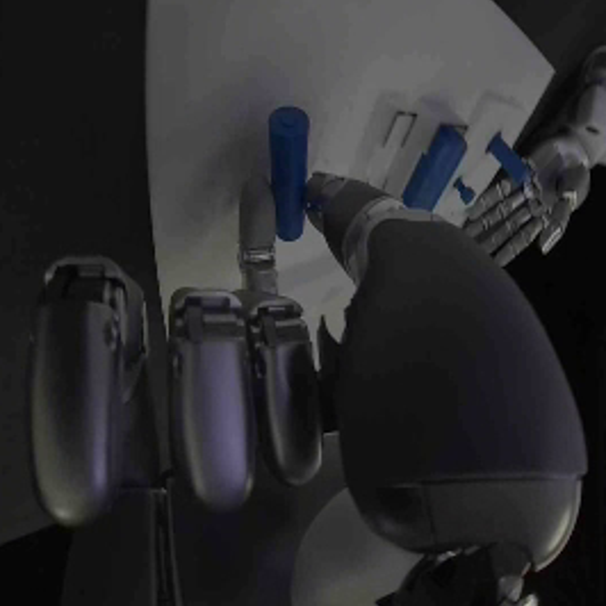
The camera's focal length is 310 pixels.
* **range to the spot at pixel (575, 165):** 299 mm
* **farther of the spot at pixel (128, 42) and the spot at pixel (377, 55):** the spot at pixel (377, 55)
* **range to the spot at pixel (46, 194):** 88 mm
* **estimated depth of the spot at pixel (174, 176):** 112 mm
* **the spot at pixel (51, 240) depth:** 100 mm
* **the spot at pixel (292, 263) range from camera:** 203 mm
